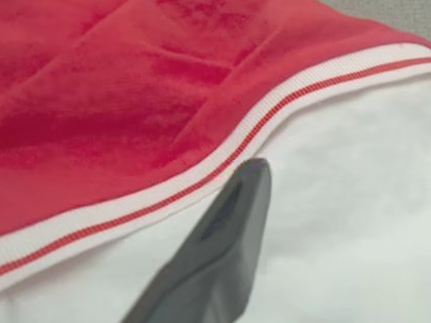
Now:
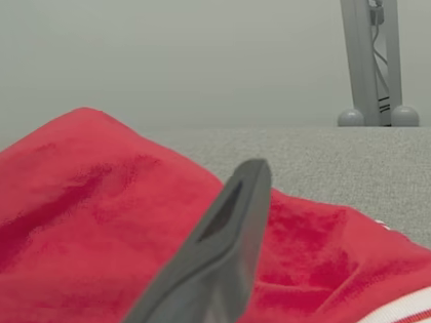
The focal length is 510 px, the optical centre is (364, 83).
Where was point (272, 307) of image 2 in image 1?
[175, 76]
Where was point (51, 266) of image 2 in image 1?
out of view
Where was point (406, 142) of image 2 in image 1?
out of view
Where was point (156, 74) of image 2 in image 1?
out of view
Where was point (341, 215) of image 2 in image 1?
out of view
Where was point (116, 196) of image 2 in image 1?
out of view
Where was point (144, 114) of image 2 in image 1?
out of view
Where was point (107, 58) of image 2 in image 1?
out of view
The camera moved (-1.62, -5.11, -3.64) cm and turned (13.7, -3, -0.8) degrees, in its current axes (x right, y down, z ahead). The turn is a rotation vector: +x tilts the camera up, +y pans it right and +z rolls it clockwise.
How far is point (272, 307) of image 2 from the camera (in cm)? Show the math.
Match in image 1: (175, 76)
Lens distortion: small
With the camera's turn undone = (175, 76) rotated by (-13.7, 3, 0.8) degrees = (200, 196)
Disparity in y = 196 - 307 = -111 px
Pixels from centre = 196 - 83 = 113 px
Depth = (focal length * move down - pixels from centre * move ahead) / disparity = (510 * (-5.11) - 113 * (-3.64)) / (-111) = (-2606.1 - (-411.32)) / (-111) = -2194.78 / (-111) = 19.8 cm
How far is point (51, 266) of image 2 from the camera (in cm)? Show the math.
Match in image 1: out of view, so can't triangulate
Estimated depth ~ 21.2 cm
